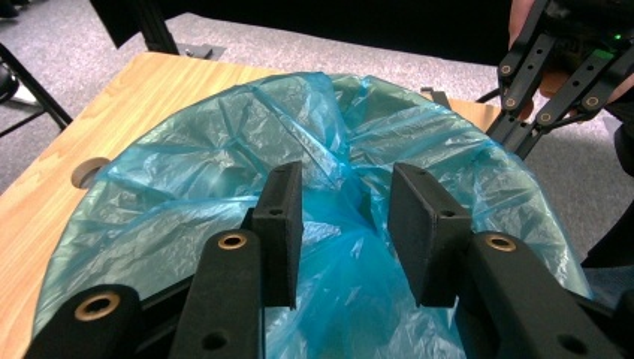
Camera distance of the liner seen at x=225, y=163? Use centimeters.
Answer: I'd say 16.2 centimeters.
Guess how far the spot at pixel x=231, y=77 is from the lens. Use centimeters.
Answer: It's about 50.7 centimeters away.
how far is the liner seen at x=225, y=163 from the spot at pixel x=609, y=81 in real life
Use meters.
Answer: Around 0.214 meters, point to point.
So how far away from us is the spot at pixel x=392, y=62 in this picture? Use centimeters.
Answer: 141.5 centimeters, roughly.
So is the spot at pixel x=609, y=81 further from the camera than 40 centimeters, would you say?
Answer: Nope
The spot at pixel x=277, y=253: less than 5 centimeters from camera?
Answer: Nope
